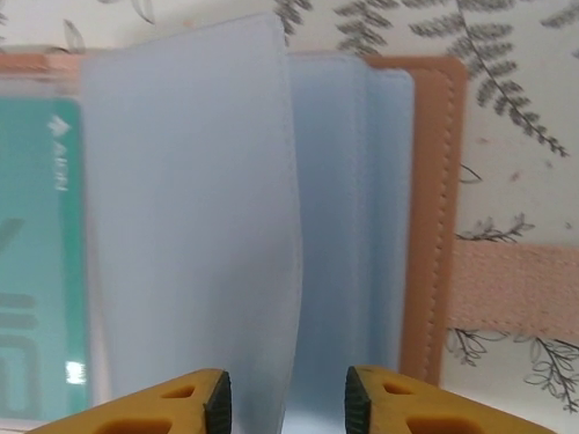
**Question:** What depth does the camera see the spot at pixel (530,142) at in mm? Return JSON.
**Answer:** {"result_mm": 104}

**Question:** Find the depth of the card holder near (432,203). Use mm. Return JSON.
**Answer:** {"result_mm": 107}

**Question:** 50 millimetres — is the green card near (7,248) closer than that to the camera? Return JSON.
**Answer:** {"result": false}

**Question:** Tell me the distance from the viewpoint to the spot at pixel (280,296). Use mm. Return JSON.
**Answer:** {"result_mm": 106}

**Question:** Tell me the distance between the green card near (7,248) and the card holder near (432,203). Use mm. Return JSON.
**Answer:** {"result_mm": 111}

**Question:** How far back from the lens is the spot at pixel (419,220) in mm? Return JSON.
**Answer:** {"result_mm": 108}

